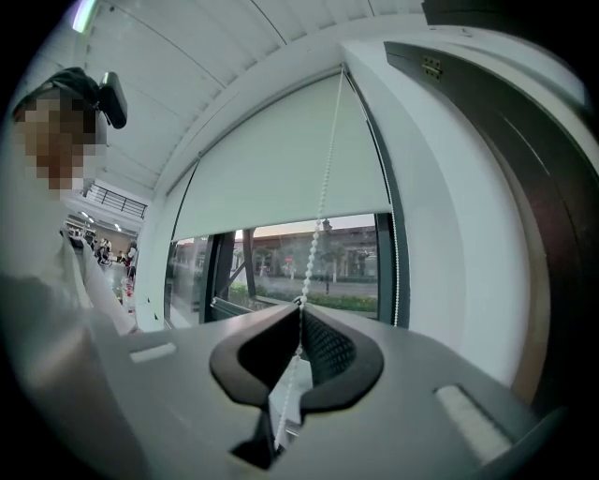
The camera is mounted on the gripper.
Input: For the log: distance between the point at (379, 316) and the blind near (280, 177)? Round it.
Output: 57 centimeters.
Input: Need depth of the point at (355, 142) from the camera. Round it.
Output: 41 centimeters.
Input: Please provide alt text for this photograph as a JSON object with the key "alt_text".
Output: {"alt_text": "Fisheye view of a dark-jawed gripper around a beaded cord in front of a partly covered window, with a person whose face is pixelated at the left."}
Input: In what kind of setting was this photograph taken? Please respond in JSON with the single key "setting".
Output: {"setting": "Indoors, beside a window in a large room with a white ceiling"}
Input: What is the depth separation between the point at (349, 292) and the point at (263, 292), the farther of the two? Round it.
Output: 16 centimeters.
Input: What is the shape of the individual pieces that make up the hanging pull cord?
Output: Small round beads
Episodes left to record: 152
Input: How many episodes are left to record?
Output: 152 episodes
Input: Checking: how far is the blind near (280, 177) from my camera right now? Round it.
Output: 52 centimeters.
